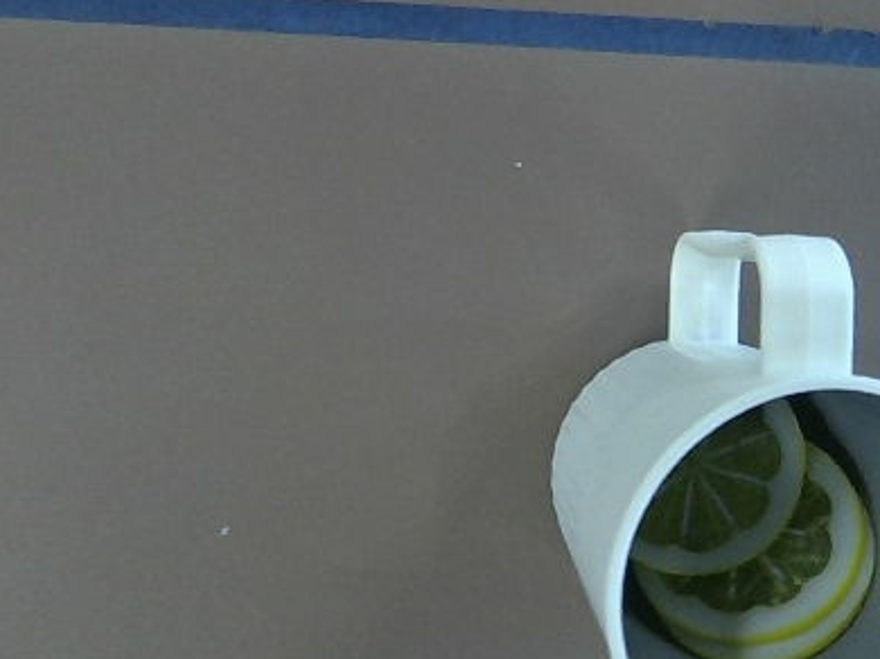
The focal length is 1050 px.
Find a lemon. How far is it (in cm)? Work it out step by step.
Location: (723, 508)
Edge pixels: (657, 570), (797, 429)
Apparent size = √((797 - 657)² + (570 - 429)²) = 199 px
Real size ≈ 5.0 cm
Distance = focal length · real size / apparent size = 1050 · 5.0 / 199 = 26.4 cm
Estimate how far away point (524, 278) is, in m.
0.289
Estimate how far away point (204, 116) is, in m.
0.282
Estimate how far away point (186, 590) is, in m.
0.290
